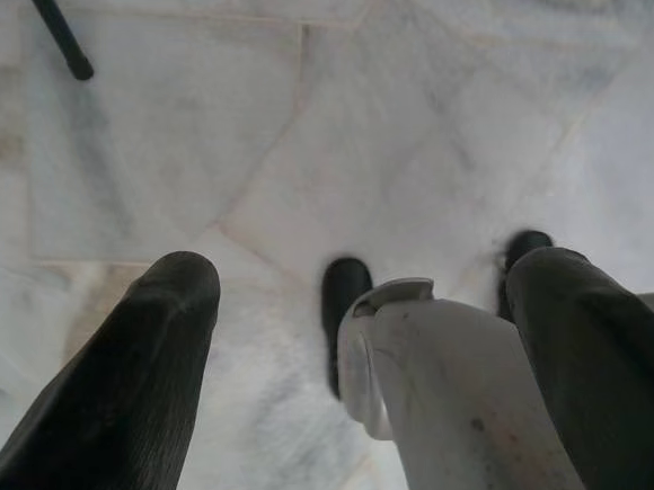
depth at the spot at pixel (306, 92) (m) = 0.596
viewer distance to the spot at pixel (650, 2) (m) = 0.610
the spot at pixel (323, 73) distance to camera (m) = 0.596
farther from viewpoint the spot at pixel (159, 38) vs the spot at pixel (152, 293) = spot at pixel (159, 38)
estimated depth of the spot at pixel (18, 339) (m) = 0.613
